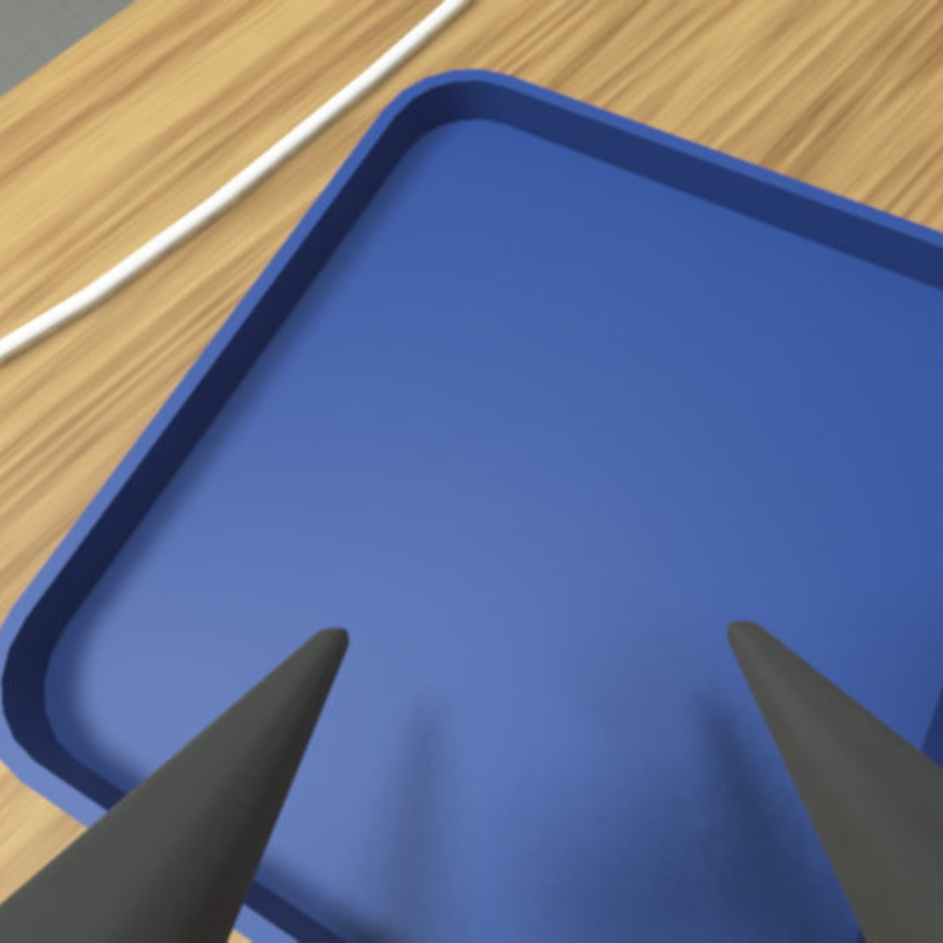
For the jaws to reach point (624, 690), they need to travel 0.025 metres to the right, 0.049 metres down and 0.059 metres forward.
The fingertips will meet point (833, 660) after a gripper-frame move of 0.082 metres to the right, 0.042 metres down and 0.062 metres forward.
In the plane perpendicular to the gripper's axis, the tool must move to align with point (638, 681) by 0.029 metres to the right and 0.048 metres down.
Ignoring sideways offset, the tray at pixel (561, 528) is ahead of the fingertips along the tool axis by 0.087 metres.
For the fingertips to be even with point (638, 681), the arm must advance 0.060 metres.
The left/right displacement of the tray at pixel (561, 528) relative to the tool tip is 0.008 metres to the right.
